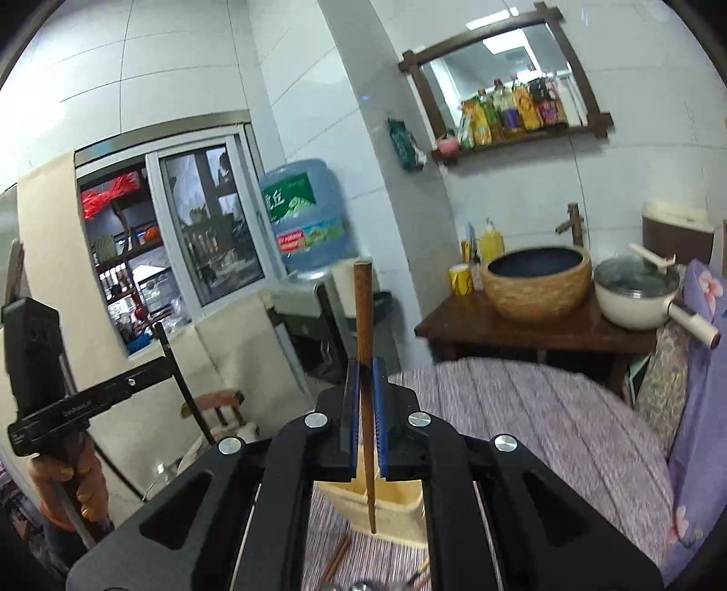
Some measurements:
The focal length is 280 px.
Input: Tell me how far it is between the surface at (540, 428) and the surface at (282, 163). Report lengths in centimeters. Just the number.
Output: 129.4
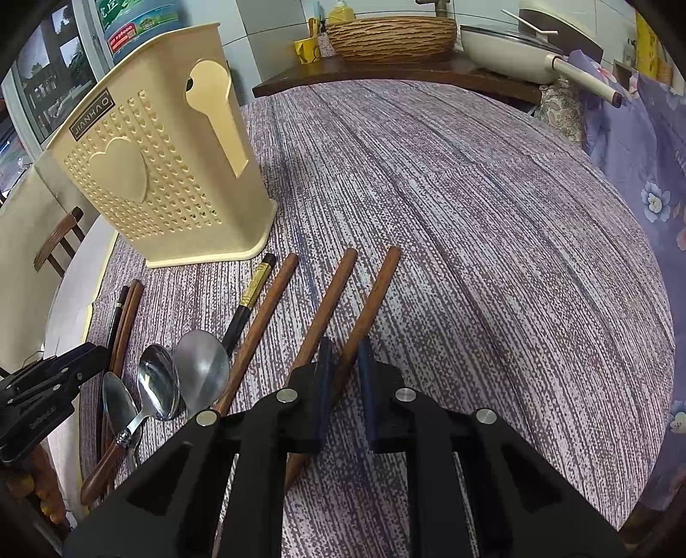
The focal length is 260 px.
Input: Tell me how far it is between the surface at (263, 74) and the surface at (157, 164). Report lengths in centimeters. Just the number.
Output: 79.4
